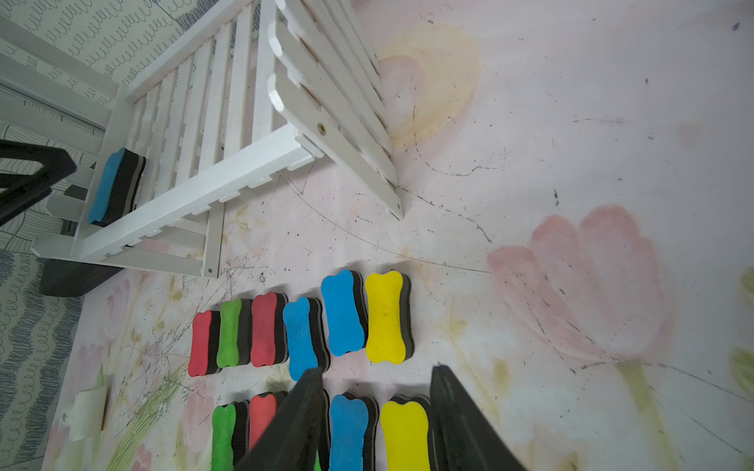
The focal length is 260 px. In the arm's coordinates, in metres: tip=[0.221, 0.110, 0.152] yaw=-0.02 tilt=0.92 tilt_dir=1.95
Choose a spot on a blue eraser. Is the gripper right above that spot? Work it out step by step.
Blue eraser: pixel (341, 287)
Going straight down, the gripper lands at: (453, 356)
Offset right in the picture ≈ -0.097 m
Offset up in the picture ≈ 0.056 m
Picture right, in the arm's axes = (cos(yaw), sin(yaw)) = (cos(-0.02), sin(-0.02)) = (1.000, -0.020)
Picture up, in the arm's axes = (-sin(yaw), cos(yaw)) = (0.020, 1.000)
Move = offset right × picture right + offset up × picture up = -0.097 × (1.000, -0.020) + 0.056 × (0.020, 1.000) = (-0.096, 0.058) m
New position = tip + move = (0.221, 0.110) + (-0.096, 0.058) = (0.125, 0.168) m
Length of the move = √((-0.096)² + 0.058²) = 0.112 m
Lined up (within 0.02 m)? 0.112 ≥ 0.02, so no
